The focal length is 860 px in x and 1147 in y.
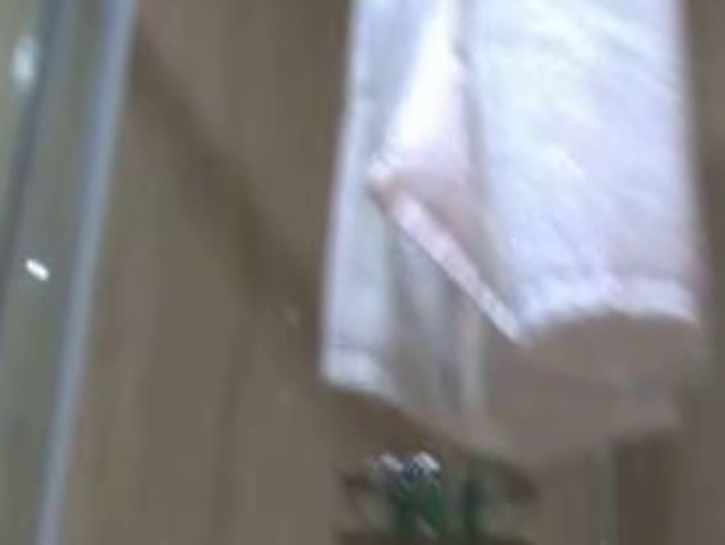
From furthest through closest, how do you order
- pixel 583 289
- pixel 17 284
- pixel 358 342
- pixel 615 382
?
pixel 17 284 → pixel 358 342 → pixel 615 382 → pixel 583 289

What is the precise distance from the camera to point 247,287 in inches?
51.50

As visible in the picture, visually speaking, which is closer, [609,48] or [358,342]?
[609,48]

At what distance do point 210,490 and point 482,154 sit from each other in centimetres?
89.6

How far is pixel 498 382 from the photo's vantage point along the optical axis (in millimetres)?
429

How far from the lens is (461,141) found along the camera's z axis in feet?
1.310

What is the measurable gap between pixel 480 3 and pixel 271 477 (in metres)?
0.931

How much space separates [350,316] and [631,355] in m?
0.197

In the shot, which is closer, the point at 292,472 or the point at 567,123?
the point at 567,123

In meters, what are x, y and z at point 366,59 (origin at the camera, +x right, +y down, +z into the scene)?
(0.006, -0.099, 0.546)

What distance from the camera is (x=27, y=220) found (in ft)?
2.198

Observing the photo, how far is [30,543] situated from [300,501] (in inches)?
28.62

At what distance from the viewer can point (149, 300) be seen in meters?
1.204

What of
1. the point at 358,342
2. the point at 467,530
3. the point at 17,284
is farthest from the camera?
the point at 467,530

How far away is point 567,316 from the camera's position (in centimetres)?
35.3

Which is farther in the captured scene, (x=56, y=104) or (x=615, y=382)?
(x=56, y=104)

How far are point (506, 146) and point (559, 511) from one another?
94.1 centimetres

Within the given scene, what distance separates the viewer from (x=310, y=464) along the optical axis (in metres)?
1.314

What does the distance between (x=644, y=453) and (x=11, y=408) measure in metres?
0.821

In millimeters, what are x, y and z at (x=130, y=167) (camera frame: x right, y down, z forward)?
(-303, -105, 1220)

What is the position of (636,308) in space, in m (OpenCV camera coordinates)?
(0.114, 0.011, 0.345)

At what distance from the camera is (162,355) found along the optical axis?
3.930ft

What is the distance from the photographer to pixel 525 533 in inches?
49.87
